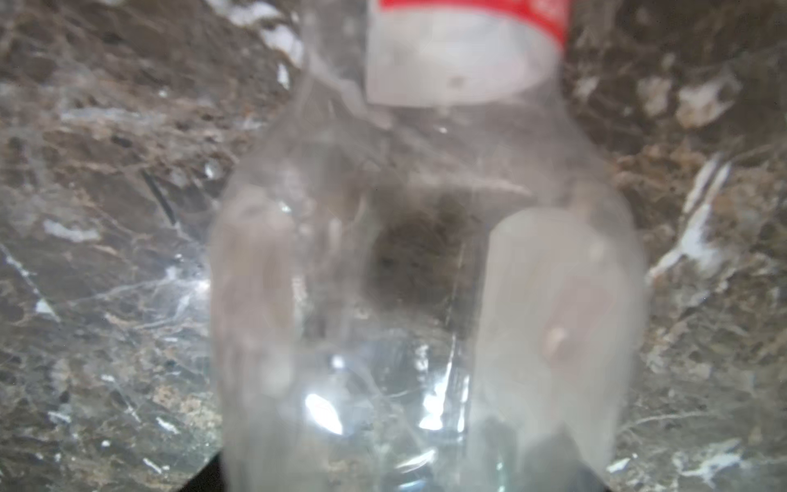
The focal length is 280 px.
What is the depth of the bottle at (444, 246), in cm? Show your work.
Real size ≈ 14.2 cm
Opposite edges: (210, 246), (640, 246)
Apparent size = 640 − 210 = 430 px
Distance from the camera = focal length × real size ÷ apparent size = 280 × 14.2 ÷ 430 = 9.2 cm
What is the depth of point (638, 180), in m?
0.09
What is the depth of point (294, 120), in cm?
7.7
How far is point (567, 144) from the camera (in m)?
0.08
